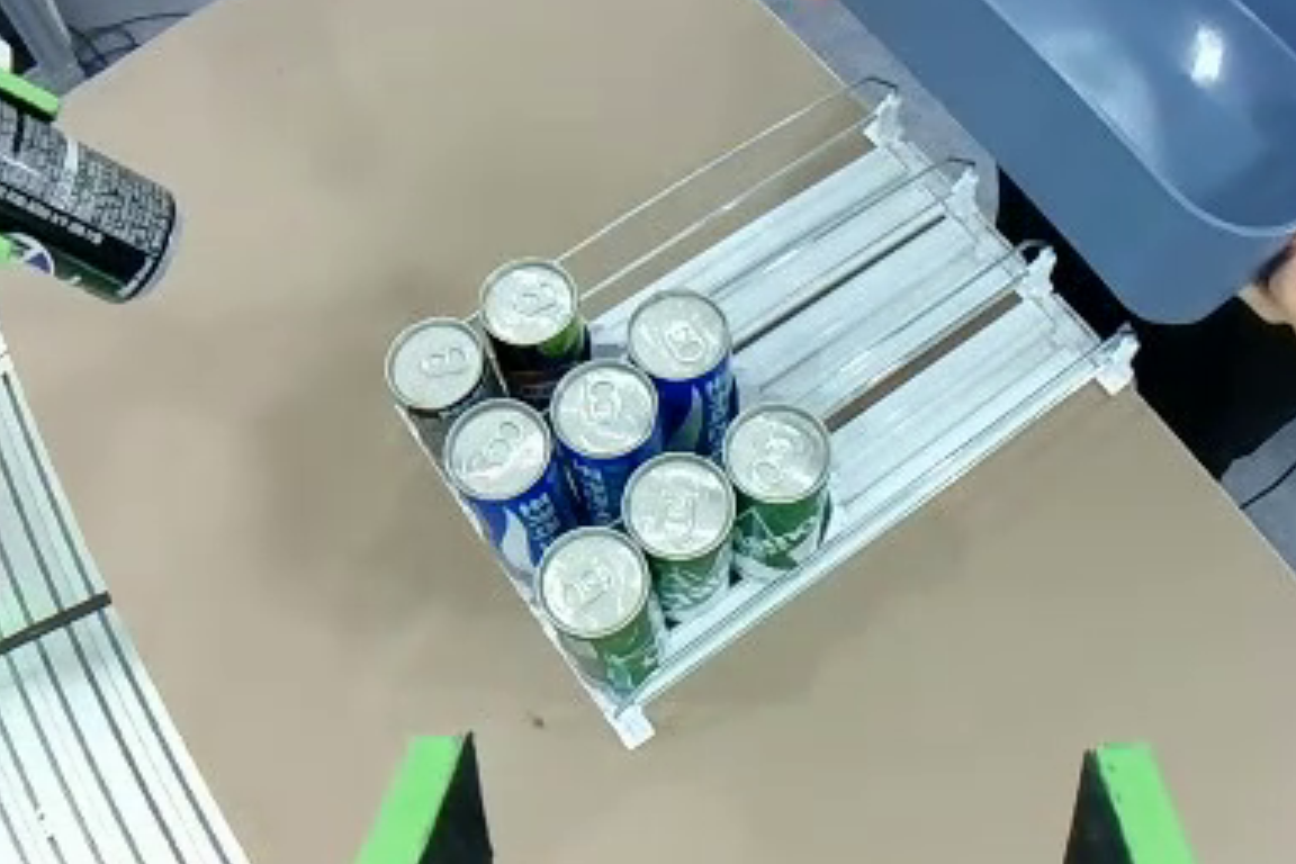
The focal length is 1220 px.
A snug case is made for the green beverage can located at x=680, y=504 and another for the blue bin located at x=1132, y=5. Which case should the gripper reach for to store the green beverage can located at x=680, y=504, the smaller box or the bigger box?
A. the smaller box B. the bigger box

A.

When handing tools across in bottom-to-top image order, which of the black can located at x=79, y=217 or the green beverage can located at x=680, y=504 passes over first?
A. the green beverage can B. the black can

A.

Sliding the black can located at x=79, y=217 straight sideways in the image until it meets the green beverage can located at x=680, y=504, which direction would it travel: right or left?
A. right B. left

A.

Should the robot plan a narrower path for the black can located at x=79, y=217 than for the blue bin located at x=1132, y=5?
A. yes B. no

A.

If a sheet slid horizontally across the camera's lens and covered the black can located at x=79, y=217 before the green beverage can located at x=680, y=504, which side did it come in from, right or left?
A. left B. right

A.

